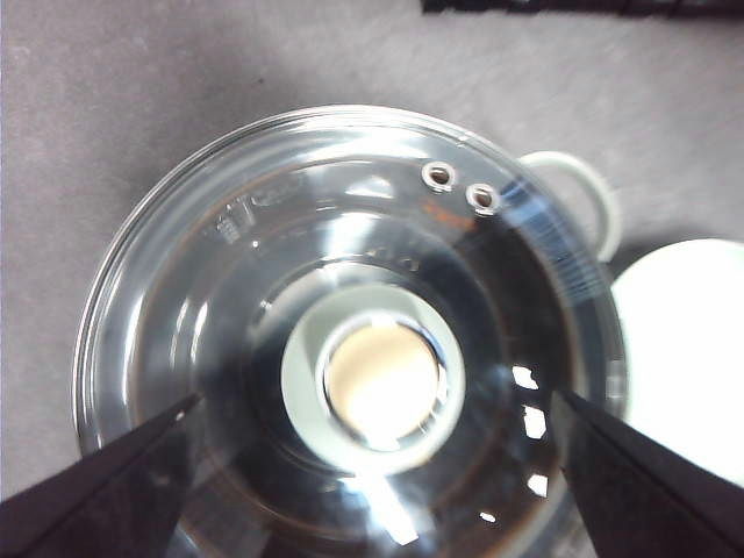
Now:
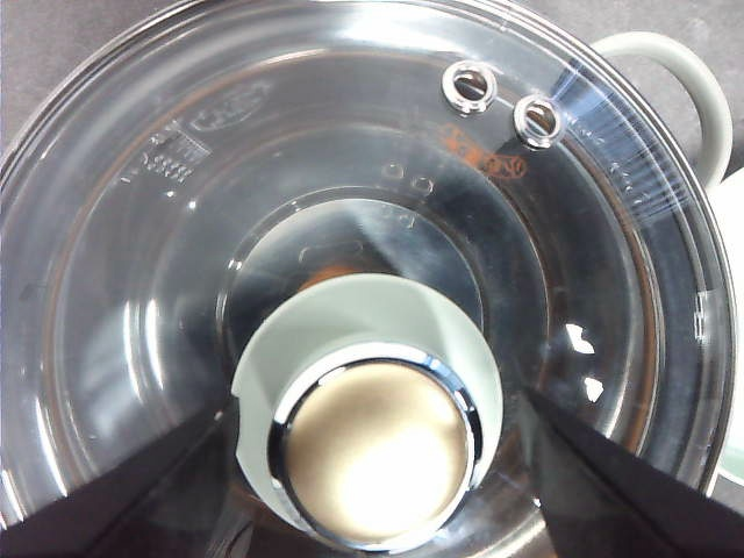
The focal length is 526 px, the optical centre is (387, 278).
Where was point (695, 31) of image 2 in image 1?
[608, 158]
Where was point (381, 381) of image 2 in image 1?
[387, 335]
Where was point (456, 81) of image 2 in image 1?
[430, 174]
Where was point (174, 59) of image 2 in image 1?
[254, 153]
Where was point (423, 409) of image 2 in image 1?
[412, 353]
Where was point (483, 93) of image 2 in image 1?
[449, 182]
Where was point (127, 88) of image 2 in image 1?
[221, 168]
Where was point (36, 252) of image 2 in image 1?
[142, 272]
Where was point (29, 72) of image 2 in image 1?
[105, 162]
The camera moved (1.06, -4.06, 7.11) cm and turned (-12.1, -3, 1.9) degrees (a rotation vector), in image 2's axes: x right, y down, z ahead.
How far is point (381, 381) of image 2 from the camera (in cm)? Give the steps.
Match in image 1: (387, 335)
Lens distortion: small
Without the rotation = (387, 335) rotated by (12.1, 3, -1.9) degrees = (415, 223)
Shift in y = 223 - 381 = -158 px
Pixels from centre = 223 - 278 = -55 px
Depth = (focal length × move down - pixels from centre × move ahead) / shift = (526 × (-4.06) - (-55) × 7.11) / (-158) = (-2135.56 - (-391.05)) / (-158) = -1744.51 / (-158) = 11.0 cm
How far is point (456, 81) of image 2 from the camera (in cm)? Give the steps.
Match in image 1: (430, 174)
Lens distortion: small
Without the rotation = (430, 174) rotated by (12.1, 3, -1.9) degrees = (456, 49)
Shift in y = 49 - 81 = -32 px
Pixels from centre = 49 - 278 = -229 px
Depth = (focal length × move down - pixels from centre × move ahead) / shift = (526 × (-4.06) - (-229) × 7.11) / (-32) = (-2135.56 - (-1628.19)) / (-32) = -507.37 / (-32) = 15.9 cm
